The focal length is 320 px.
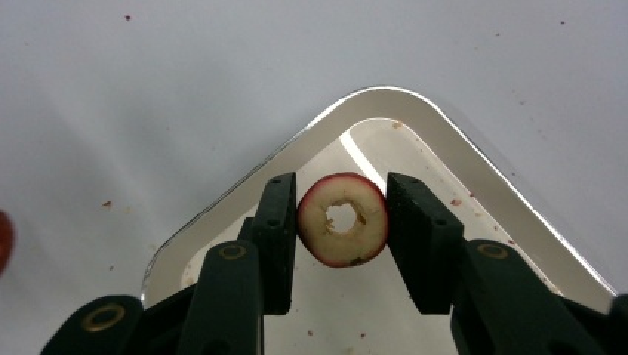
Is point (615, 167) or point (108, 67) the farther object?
point (108, 67)

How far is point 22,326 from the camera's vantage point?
158mm

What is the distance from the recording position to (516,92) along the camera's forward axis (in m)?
0.14

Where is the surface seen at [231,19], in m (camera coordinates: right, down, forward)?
(-0.042, -0.082, 0.166)

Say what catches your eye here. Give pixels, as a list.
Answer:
- fruit ring (342, 219)

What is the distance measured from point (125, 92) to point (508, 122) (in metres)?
0.19

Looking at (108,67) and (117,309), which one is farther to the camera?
(108,67)

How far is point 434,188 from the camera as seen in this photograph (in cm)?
14.0

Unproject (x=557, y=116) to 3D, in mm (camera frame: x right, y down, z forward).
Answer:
(108, -27, 141)

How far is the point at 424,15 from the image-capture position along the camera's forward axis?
154 millimetres

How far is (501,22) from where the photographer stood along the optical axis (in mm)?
149

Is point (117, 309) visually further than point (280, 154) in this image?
No

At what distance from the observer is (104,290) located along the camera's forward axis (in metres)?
0.16

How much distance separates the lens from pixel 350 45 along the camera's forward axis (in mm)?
157

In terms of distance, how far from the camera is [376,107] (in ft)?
0.46

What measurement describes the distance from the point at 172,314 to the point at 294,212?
1.48 inches

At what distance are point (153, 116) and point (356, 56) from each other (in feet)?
0.35

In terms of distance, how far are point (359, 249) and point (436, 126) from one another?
0.08 metres
